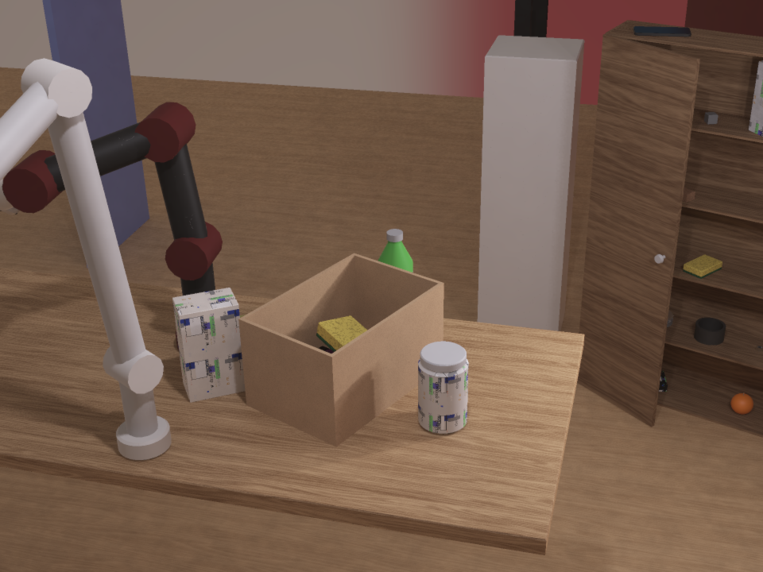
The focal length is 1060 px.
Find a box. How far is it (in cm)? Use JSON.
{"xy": [209, 344], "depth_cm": 178.2}
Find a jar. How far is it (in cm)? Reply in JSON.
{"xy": [443, 388], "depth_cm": 167.7}
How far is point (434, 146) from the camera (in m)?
5.574
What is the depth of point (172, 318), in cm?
207.9
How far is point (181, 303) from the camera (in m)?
1.775
